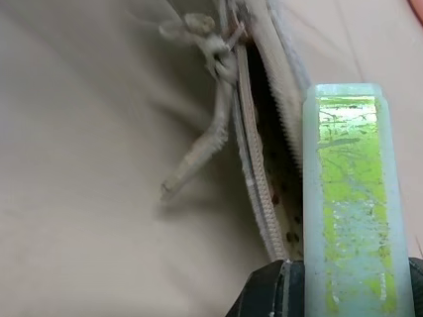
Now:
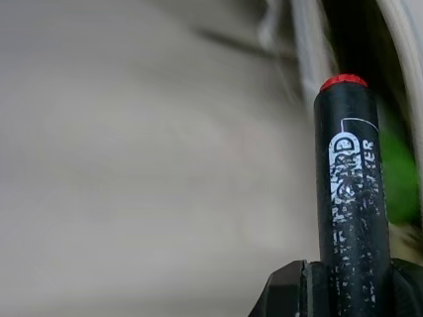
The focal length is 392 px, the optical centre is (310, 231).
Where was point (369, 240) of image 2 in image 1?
moved
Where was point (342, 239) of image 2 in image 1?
moved
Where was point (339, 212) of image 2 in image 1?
moved
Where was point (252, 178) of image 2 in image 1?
[46, 304]
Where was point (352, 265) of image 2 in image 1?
moved
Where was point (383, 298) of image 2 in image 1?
on the gripper
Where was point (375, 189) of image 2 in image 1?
moved
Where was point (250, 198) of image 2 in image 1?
out of view
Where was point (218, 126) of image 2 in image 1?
[12, 215]
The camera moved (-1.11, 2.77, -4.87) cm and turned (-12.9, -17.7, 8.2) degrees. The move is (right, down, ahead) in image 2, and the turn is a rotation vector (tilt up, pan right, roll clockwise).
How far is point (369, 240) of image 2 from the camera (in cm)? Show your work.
Same point in image 1: it moved, so can't triangulate
Depth by eye ≈ 8.8 cm
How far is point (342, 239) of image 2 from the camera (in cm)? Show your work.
Same point in image 1: it moved, so can't triangulate
Depth by eye ≈ 8.9 cm
